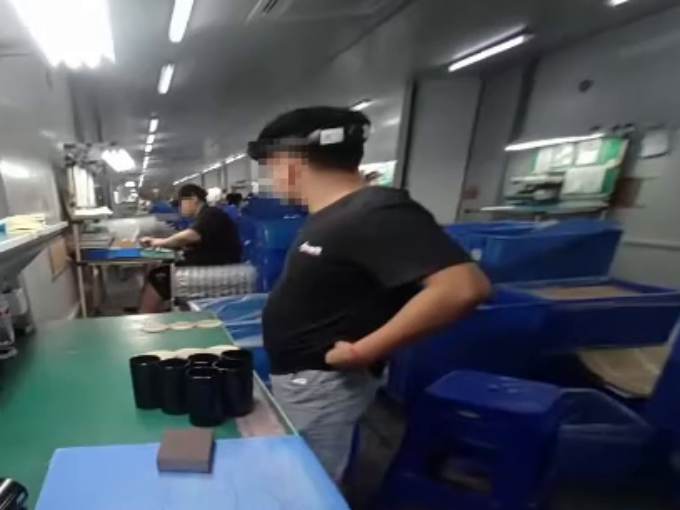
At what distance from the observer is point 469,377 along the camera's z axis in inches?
73.25

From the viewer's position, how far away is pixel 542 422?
180.1 cm

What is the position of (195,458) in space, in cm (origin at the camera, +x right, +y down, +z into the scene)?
(-16.3, 34.1, 61.1)

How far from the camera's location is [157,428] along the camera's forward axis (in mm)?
742

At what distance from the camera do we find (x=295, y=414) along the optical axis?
1263mm

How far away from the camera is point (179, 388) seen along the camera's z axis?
779 mm

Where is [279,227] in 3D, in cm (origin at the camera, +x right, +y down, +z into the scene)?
(-58.3, -37.4, 551.1)

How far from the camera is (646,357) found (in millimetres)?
3610

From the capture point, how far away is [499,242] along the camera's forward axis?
3.29m

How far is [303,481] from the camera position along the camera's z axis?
617 millimetres

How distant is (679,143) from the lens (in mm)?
6496

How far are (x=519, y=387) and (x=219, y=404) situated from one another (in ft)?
4.28

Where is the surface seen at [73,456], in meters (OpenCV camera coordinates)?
(-0.343, 0.359, 0.599)
